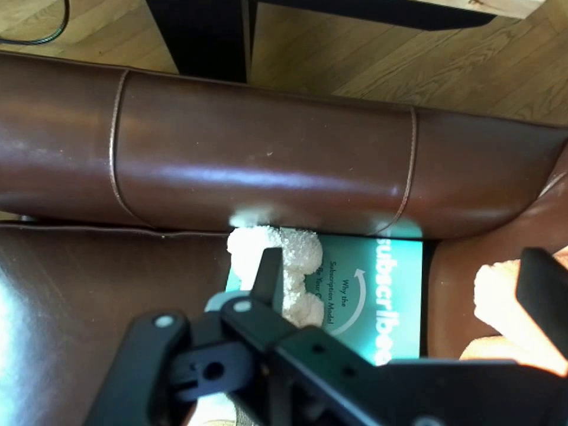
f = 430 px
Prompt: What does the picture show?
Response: A black gripper is over a brown leather seat where a fluffy white item lies on a teal book, with a pale orange item to the right and a wooden floor beyond.

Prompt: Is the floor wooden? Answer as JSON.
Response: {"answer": "yes"}

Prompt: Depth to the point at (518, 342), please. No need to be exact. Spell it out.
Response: thirteen inches

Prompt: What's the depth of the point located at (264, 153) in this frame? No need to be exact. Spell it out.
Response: sixteen inches

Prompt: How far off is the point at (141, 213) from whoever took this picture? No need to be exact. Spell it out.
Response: eighteen inches

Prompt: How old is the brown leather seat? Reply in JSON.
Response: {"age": null, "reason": "can't tell from the photo"}

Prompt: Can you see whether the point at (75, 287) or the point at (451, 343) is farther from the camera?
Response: the point at (75, 287)

